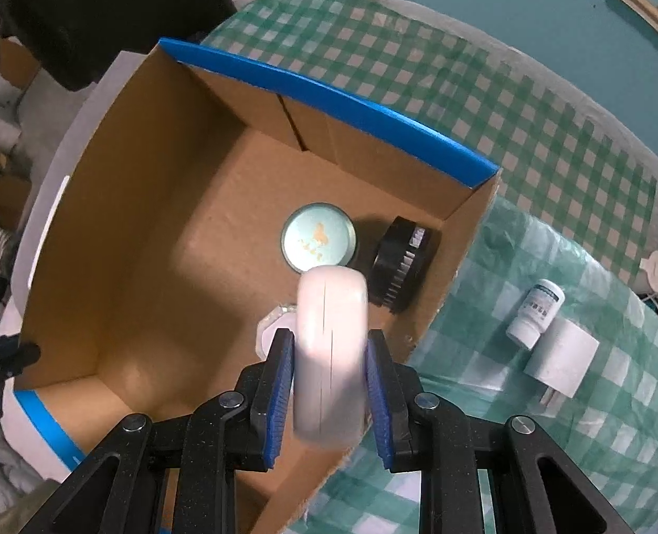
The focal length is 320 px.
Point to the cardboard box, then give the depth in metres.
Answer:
[142,255], 0.260 metres

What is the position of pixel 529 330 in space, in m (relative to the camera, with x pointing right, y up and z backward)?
(0.141, -0.046, -0.193)

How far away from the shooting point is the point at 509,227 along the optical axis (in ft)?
0.724

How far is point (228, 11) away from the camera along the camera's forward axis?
83.3 centimetres

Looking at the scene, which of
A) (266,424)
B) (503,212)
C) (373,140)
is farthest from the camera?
(503,212)

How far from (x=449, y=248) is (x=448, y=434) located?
0.109 m

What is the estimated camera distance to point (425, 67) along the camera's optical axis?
0.570 m

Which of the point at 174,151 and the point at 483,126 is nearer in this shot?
the point at 174,151

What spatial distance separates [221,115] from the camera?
0.833 feet

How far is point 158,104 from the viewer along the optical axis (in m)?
0.187

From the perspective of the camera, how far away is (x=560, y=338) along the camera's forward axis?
18.6 cm

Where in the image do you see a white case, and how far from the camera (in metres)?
[331,353], 0.108 metres

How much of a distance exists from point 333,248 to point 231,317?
11.6 cm

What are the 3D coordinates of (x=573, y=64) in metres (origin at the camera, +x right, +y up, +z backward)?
(0.505, 0.412, -0.419)

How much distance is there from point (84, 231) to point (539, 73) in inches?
32.37

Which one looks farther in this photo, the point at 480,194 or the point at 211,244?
the point at 211,244

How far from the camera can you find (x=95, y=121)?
0.289m

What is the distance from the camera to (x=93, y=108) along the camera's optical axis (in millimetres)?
292

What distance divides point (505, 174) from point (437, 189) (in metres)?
0.483
